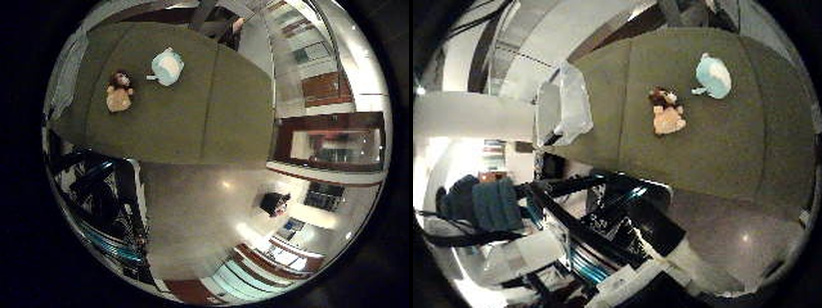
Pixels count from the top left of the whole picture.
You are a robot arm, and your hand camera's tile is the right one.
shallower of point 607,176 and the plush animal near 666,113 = the plush animal near 666,113
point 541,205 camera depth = 323 mm
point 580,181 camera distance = 480 mm
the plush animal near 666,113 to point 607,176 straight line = 447 mm
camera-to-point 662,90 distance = 321 mm
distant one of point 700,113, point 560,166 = point 560,166
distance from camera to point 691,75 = 319 mm
